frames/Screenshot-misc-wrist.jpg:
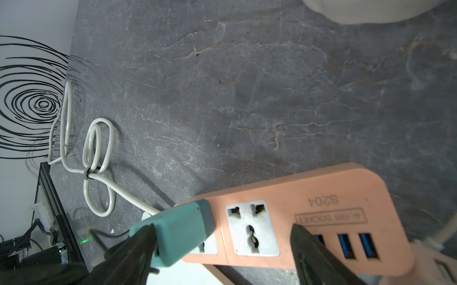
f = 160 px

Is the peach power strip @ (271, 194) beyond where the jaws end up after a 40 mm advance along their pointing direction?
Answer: No.
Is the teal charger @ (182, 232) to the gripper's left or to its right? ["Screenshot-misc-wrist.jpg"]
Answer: Left.
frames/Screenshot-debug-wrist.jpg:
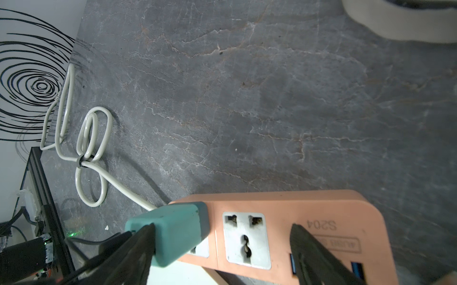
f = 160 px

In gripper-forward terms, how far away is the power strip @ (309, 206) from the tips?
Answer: 8 mm.
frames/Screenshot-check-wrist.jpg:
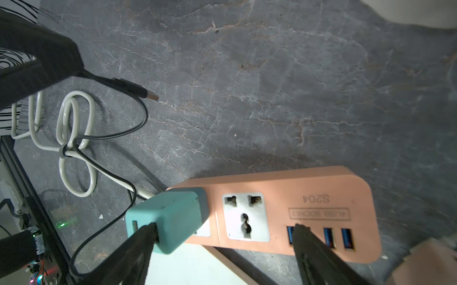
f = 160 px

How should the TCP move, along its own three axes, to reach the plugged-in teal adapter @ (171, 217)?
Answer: Left 33 mm, up 5 mm, forward 5 mm.
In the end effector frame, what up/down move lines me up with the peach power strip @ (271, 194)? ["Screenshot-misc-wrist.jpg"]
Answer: Up 11 mm.
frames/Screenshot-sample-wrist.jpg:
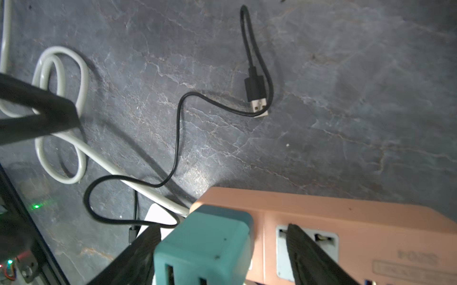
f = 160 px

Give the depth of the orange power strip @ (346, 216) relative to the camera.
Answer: 91 mm.
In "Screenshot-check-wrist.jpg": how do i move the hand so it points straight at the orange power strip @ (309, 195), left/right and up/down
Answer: Right 54 mm, up 12 mm.
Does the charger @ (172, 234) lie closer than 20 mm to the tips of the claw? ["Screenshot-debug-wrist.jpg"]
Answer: No.
